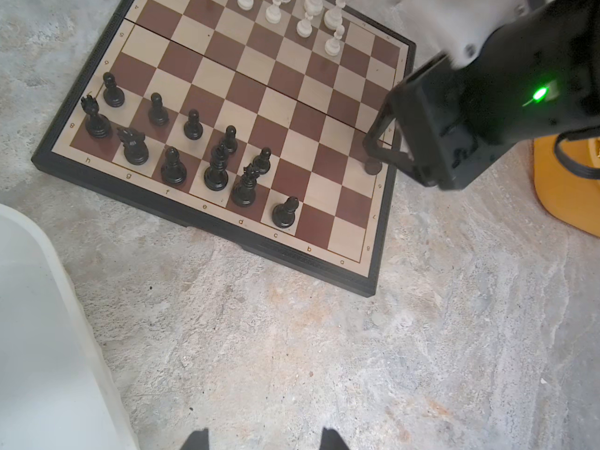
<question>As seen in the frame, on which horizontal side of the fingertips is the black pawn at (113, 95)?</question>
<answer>left</answer>
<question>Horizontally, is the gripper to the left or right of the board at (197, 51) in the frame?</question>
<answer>right</answer>
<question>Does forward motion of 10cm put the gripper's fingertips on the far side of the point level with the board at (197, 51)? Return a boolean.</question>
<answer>false</answer>
